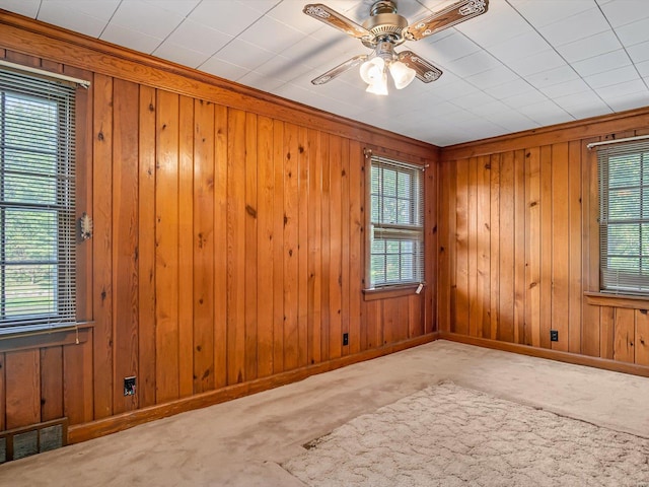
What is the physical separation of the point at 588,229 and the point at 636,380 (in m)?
1.42

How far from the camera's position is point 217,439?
2.40 meters

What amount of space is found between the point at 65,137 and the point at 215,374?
1.87m

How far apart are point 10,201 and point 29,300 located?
56 centimetres

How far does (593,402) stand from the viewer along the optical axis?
3.00 meters

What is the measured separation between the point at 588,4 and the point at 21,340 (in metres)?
3.46

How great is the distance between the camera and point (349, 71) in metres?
2.81

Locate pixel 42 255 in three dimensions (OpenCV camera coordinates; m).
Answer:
(-1.61, 0.07, 2.27)

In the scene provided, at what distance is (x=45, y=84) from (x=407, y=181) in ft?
11.6

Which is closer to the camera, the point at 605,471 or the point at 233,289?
the point at 605,471

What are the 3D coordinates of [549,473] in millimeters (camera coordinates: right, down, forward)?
(1151, 1177, 2041)

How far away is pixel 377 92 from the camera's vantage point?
2182mm

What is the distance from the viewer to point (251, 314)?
3.20 metres

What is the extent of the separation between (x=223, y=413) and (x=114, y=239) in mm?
1388

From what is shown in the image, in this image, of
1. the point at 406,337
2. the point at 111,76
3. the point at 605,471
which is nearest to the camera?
the point at 605,471

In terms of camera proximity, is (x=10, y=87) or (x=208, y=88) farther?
(x=208, y=88)

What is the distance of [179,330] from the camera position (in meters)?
2.81

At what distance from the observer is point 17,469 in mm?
2068

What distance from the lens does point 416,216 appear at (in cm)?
480

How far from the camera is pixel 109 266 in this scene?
251 cm

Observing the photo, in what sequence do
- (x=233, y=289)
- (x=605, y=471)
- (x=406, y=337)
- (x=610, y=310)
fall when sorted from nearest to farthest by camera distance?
(x=605, y=471), (x=233, y=289), (x=610, y=310), (x=406, y=337)

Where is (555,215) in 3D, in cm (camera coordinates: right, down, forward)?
(241, -29, 416)

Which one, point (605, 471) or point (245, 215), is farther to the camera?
point (245, 215)
